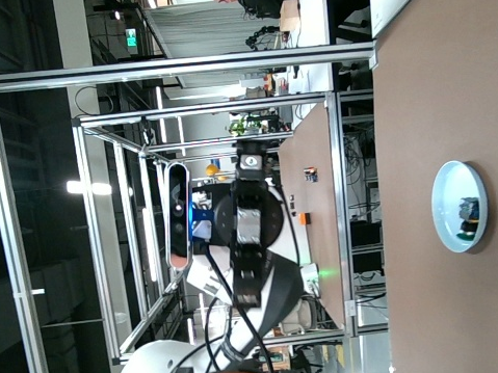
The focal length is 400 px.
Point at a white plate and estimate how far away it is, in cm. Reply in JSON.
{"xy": [457, 182], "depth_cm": 78.9}
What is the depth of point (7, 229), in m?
1.218
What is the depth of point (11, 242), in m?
1.226
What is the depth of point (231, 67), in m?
1.207
